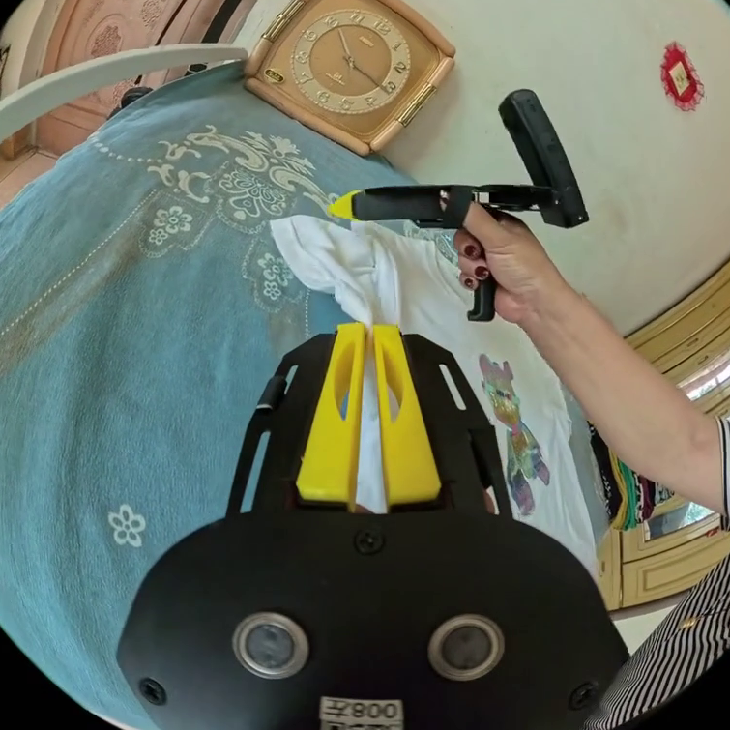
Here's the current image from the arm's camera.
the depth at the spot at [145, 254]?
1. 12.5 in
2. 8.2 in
2. 8.2 in

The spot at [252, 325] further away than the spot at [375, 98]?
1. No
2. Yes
1. No

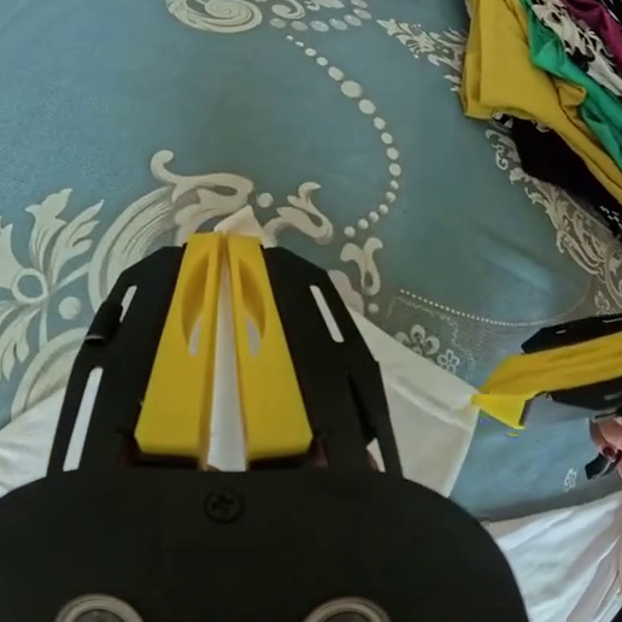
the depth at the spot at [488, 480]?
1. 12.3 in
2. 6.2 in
1. 12.3 in

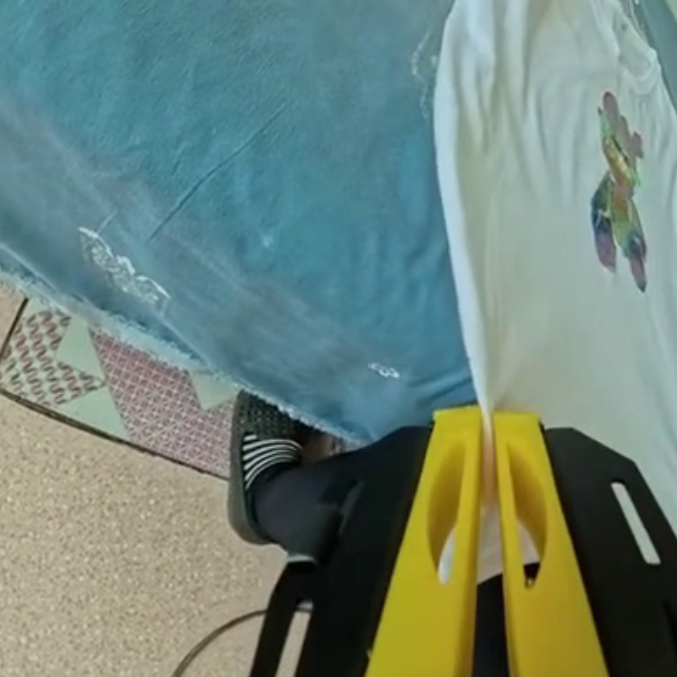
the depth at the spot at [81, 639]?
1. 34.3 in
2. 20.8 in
1. 34.3 in

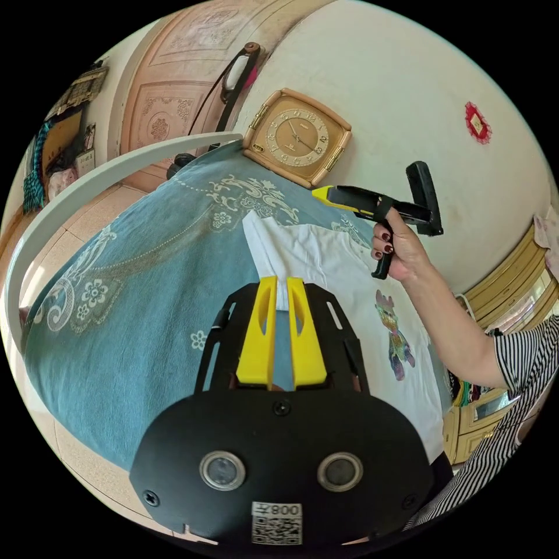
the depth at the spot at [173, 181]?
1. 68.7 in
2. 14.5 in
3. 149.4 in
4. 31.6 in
2. 14.5 in

